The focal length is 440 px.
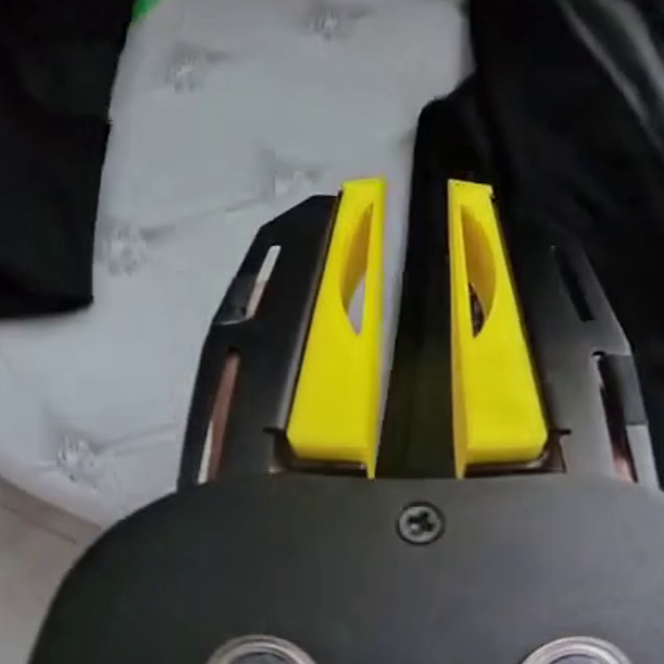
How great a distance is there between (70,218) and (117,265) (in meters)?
0.048

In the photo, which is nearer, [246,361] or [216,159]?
[246,361]

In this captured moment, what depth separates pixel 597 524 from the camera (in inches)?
2.03

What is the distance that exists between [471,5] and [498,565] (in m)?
0.432

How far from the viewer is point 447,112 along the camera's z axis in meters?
0.304

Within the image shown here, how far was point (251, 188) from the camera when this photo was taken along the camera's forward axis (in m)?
0.319

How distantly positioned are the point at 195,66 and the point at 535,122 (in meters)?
0.296

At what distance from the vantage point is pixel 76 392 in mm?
312

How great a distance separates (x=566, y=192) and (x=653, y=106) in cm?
14.9

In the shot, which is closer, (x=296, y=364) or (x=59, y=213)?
(x=296, y=364)

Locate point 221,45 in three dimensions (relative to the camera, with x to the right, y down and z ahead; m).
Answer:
(-0.107, -0.232, 0.318)

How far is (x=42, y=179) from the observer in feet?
0.928

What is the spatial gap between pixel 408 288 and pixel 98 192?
0.244 m

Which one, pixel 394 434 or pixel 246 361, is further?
pixel 394 434

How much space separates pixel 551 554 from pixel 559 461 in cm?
1.8

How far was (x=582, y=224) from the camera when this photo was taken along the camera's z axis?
0.999 feet

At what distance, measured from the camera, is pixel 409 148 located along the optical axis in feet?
1.054

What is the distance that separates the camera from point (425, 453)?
0.303 m

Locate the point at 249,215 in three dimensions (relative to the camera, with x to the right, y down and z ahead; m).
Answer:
(-0.063, -0.083, 0.319)

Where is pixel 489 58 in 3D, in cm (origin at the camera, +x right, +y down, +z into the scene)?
(12.8, -22.6, 29.9)

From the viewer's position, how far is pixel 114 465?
312mm
